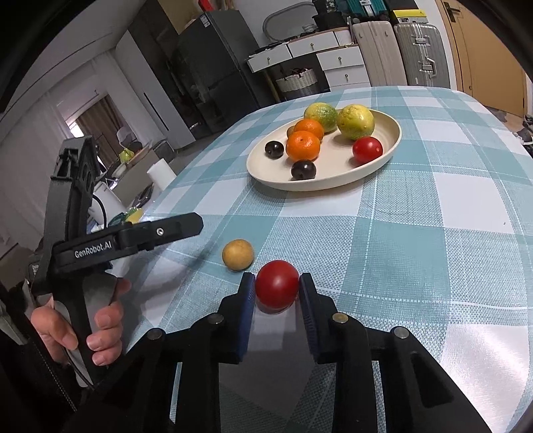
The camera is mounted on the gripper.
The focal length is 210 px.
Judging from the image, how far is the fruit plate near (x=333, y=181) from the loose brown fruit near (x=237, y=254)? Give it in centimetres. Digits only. 10.1
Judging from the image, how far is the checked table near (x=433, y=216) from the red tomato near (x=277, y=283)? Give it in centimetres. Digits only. 13.2
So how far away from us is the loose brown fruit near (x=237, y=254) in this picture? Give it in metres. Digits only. 0.159
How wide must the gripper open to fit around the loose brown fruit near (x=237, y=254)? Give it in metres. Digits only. 0.027
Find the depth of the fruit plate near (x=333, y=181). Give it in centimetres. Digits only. 17.0
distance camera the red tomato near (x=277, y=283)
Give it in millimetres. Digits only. 118
